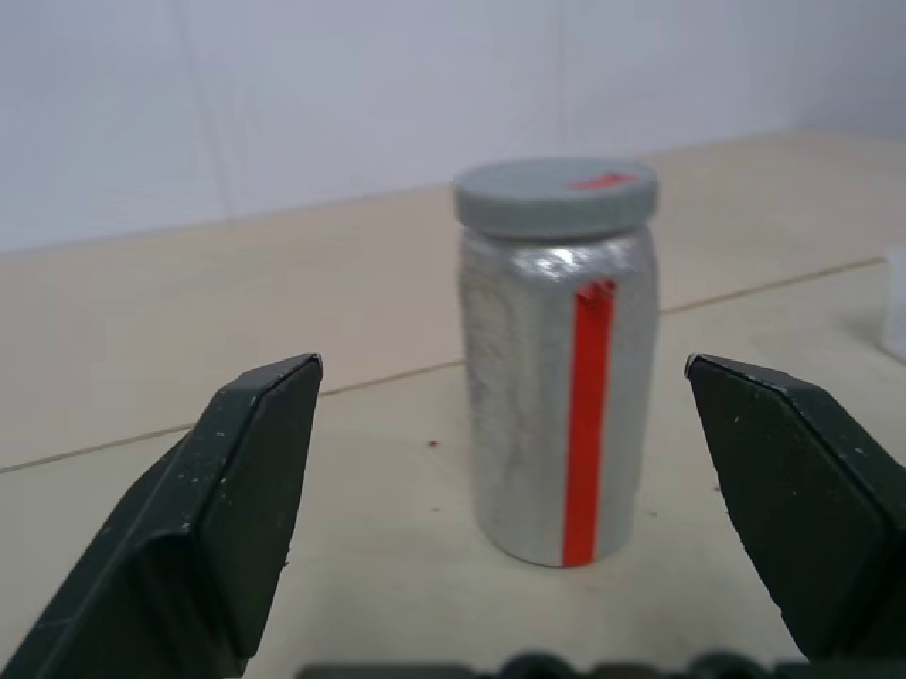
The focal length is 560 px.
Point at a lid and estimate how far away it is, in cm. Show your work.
Pixel: (542, 198)
Endpoints: (456, 199), (656, 199)
Apparent span = 656 - 456 = 200 px
True span ≈ 4.6 cm
Distance from the camera = focal length * true span / apparent span = 560 * 4.6 / 200 = 12.9 cm
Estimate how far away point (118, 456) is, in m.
0.210
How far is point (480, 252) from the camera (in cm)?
13.3
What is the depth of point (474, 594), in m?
0.148
